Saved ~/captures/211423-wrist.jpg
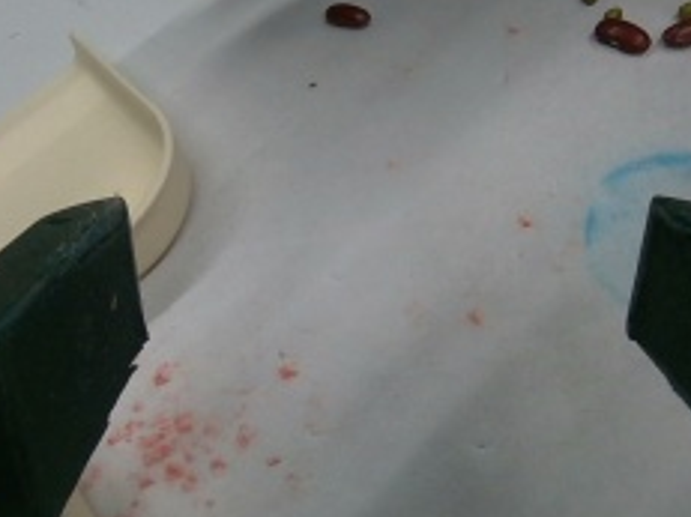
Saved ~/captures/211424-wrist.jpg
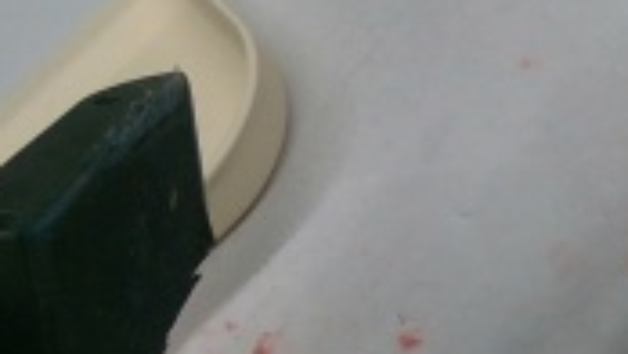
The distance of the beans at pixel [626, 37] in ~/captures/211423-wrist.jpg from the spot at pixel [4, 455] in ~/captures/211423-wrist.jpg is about 0.184 m.
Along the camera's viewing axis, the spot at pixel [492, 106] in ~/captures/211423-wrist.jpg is 0.186 m out.
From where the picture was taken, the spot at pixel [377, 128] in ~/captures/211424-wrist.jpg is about 0.180 m away.
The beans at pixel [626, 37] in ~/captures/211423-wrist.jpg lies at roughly 0.184 m from the camera.
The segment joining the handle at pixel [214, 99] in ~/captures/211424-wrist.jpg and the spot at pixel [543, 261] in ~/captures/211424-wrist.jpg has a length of 0.097 m.
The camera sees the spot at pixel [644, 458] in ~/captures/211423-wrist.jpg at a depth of 0.127 m.
